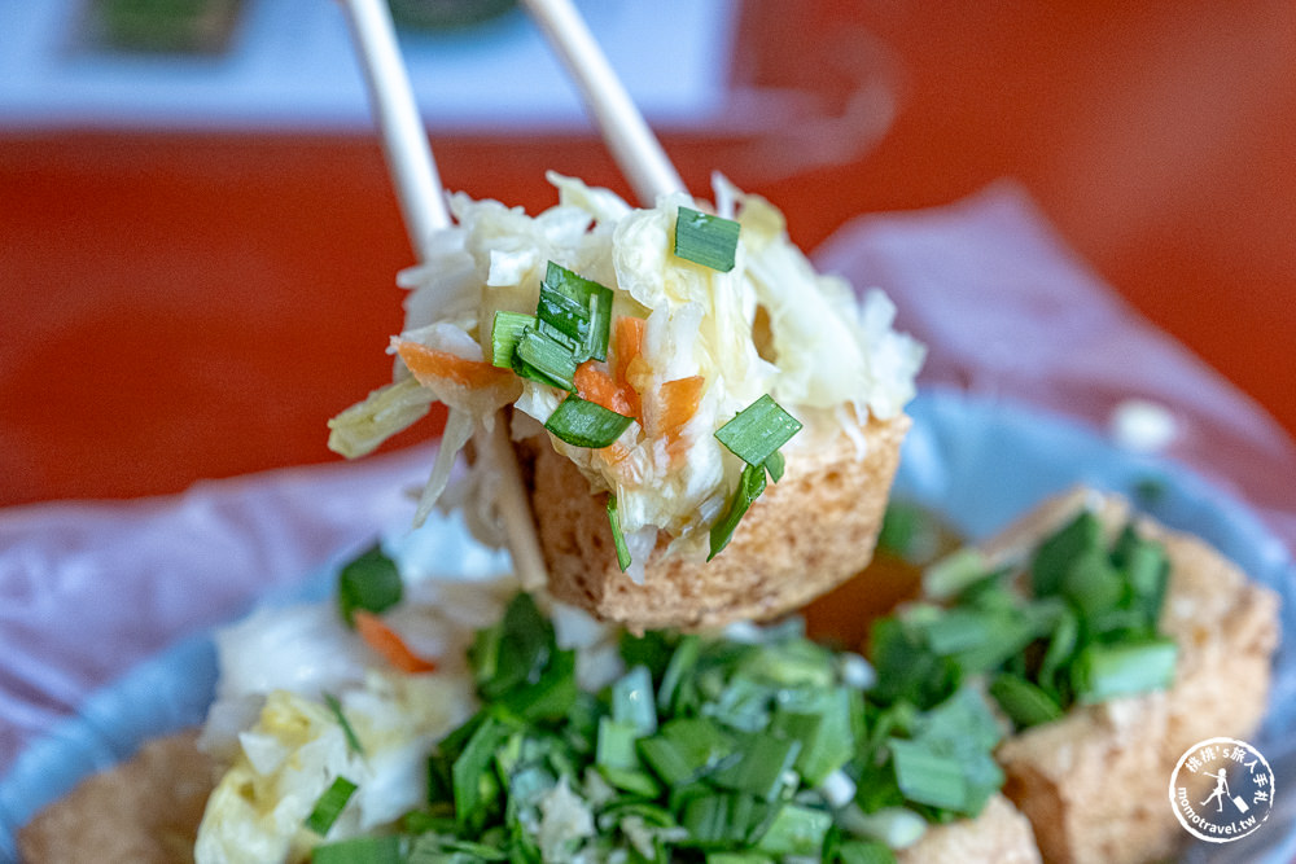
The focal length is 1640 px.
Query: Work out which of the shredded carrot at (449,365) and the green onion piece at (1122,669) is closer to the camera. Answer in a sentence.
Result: It looks like the shredded carrot is nearer.
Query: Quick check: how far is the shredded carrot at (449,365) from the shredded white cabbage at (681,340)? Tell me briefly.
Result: About 0.024 meters.
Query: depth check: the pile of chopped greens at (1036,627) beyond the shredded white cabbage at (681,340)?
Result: yes
